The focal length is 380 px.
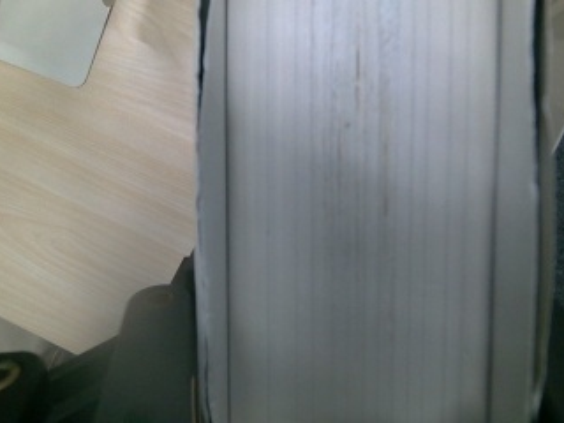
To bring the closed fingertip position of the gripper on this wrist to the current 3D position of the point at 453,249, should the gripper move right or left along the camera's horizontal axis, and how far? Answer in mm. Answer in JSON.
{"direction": "right", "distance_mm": 17}

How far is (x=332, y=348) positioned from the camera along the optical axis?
61mm

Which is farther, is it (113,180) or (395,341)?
(113,180)

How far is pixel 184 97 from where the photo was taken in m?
0.286

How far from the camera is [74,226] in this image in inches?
11.53

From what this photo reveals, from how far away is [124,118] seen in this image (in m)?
0.289

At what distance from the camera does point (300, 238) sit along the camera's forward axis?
0.060 m

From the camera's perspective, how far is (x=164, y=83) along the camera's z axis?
28.7cm

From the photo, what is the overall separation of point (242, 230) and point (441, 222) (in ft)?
0.101

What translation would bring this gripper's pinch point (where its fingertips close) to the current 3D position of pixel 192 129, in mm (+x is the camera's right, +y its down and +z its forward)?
(-76, -70, 174)

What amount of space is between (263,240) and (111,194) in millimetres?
263

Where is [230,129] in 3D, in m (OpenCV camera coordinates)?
(-0.008, -0.013, 0.060)

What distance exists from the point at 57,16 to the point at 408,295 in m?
0.339

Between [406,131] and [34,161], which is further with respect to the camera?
[34,161]

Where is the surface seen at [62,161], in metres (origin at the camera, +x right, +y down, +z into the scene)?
(-0.169, -0.039, 0.292)

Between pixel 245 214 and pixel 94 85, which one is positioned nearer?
pixel 245 214

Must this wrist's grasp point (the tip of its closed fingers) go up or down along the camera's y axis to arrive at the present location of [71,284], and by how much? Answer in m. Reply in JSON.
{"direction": "down", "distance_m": 0.048}

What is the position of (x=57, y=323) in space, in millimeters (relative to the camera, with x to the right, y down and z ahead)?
(-175, 87, 295)

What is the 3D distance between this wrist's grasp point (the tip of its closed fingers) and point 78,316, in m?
0.257

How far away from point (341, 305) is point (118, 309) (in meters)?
0.275

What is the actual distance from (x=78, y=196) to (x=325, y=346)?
28.5cm

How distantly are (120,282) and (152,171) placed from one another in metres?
0.089

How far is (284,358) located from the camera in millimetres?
62

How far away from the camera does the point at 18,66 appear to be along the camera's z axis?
0.292 metres

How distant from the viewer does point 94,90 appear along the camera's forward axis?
29.0 centimetres
